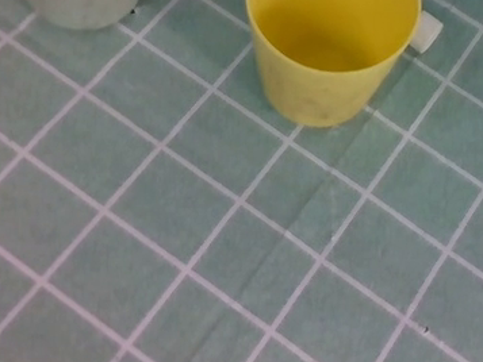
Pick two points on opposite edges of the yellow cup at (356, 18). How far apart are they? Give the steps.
Actual span ≈ 7.9 cm
Endpoints: (253, 39), (421, 6)
Span in pixels = √((421 − 253)² + (39 − 6)²) = 171 px
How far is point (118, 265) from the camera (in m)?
0.380
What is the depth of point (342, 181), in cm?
41.6
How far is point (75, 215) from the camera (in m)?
0.387
